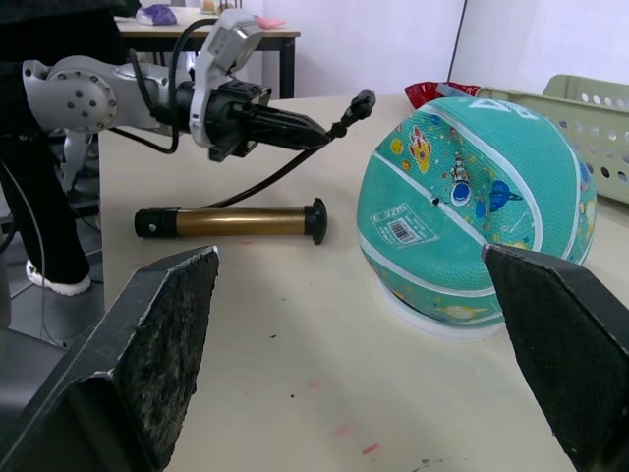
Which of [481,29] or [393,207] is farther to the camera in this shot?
[481,29]

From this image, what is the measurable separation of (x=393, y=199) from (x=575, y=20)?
74.1 centimetres

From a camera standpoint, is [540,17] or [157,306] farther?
[540,17]

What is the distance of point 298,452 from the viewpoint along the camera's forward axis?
0.717 ft

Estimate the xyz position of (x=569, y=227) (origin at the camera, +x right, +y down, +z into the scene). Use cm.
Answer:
(15.1, -0.2, 22.6)

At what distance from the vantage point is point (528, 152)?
226 millimetres

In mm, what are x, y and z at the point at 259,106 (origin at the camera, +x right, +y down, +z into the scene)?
(-49, -112, 344)

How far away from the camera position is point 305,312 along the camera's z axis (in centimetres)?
31.1

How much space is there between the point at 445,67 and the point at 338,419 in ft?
3.446

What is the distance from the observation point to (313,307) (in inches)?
12.44

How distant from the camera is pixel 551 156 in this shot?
227 millimetres

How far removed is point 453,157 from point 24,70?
0.342 meters

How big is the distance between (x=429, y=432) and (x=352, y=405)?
0.160ft

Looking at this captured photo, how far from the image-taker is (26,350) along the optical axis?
339 millimetres

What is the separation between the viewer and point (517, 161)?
0.223 meters

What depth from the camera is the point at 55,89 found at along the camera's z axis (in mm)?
312

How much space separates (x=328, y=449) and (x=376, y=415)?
37 mm

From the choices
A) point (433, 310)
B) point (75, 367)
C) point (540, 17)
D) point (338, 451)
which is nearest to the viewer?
point (75, 367)

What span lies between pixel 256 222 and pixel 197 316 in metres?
0.304

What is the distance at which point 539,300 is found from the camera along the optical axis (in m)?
0.078

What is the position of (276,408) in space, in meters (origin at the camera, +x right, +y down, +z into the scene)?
(-0.024, 0.111, 0.241)

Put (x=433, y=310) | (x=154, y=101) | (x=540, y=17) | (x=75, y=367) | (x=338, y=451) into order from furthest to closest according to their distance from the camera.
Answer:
(x=540, y=17) → (x=154, y=101) → (x=433, y=310) → (x=338, y=451) → (x=75, y=367)

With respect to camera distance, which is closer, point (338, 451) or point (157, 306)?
point (157, 306)
